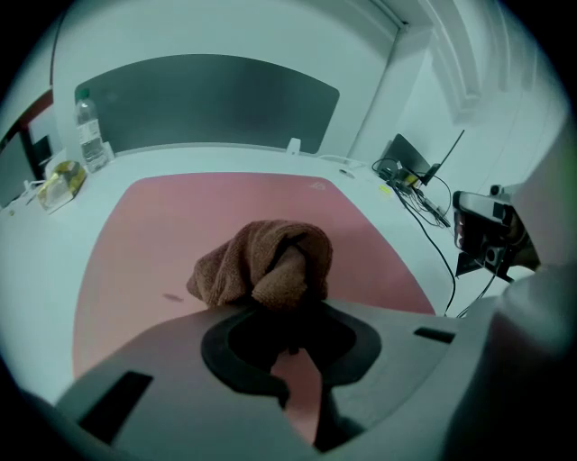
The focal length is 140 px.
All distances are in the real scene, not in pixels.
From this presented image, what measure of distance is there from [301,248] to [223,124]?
39.8 cm

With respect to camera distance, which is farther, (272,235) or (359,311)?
(272,235)

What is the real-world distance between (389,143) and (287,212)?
0.78 meters

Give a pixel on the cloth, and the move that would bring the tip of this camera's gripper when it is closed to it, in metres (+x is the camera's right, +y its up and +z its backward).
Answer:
[266,264], offset (-0.022, 0.032, 0.026)

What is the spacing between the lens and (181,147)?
286 millimetres

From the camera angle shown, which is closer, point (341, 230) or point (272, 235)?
point (272, 235)

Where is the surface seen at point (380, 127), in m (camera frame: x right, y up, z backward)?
(0.517, 0.577, -0.569)

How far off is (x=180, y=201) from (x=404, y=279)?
14.04 inches

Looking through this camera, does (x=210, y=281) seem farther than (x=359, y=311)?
Yes

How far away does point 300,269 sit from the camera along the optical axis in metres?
0.08

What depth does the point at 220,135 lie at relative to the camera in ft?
1.01

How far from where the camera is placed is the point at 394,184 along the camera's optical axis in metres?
0.44

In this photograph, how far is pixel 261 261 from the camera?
85 millimetres

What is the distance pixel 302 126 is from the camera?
0.37 m

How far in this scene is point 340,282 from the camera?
0.473ft

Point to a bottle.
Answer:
(88, 126)

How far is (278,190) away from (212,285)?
0.20 metres

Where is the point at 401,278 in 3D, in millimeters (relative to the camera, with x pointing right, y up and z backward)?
(176, -77, -170)

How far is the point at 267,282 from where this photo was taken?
0.08 metres
